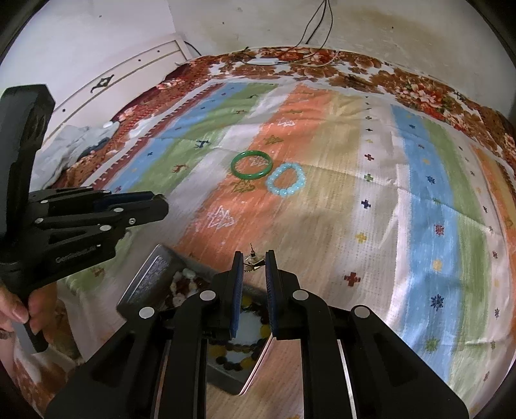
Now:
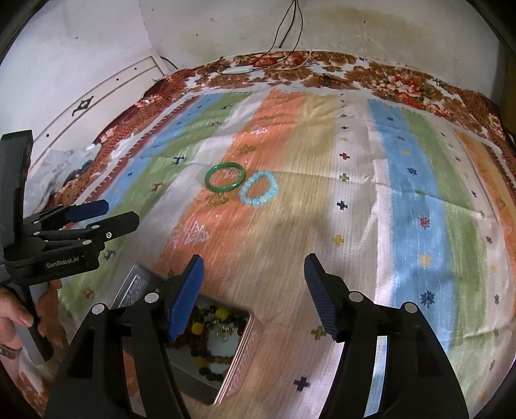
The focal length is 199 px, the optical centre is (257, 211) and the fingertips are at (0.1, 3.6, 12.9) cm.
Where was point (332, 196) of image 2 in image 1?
[357, 194]
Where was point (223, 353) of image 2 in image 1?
[242, 341]
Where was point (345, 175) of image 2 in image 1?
[369, 175]
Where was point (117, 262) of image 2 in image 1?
[133, 241]
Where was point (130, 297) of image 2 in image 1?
[149, 279]
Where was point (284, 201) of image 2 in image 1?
[310, 194]
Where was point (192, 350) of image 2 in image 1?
[210, 338]
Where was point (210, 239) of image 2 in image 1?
[235, 225]
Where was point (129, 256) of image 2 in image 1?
[146, 236]
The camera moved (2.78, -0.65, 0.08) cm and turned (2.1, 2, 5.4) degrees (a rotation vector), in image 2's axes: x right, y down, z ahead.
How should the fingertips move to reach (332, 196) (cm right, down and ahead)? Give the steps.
Same point in image 1: (357, 194)
Lens distortion: too large to triangulate
Depth ≈ 27.9 cm
Right of the camera ≈ 11.2 cm
Down from the camera ≈ -2.3 cm
Offset = (right, down, depth) - fingertips = (11.2, -2.3, 27.9) - (0.1, 3.6, 12.9) = (11.1, -5.9, 15.0) cm
Between the fingers? no
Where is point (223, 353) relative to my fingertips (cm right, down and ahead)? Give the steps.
Same point in image 1: (242, 341)
Lens distortion: too large to triangulate
Depth ≈ 17.0 cm
Right of the camera ≈ -3.6 cm
Down from the camera ≈ 15.1 cm
Offset = (right, down, depth) - fingertips = (-3.6, 15.1, 17.0) - (0.1, 3.6, 12.9) = (-3.7, 11.5, 4.1) cm
Between the fingers? no
